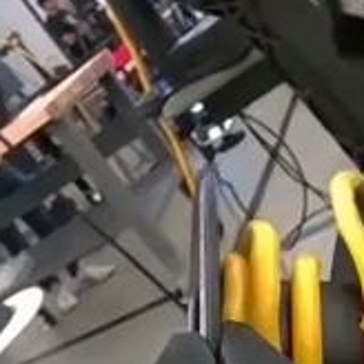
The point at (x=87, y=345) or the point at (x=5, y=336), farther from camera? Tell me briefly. The point at (x=87, y=345), I'd say.
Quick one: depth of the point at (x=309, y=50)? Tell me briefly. Looks like 0.49m.
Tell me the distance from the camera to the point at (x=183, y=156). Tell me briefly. Around 1.07m.
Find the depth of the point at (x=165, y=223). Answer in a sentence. It's 3.00m away.
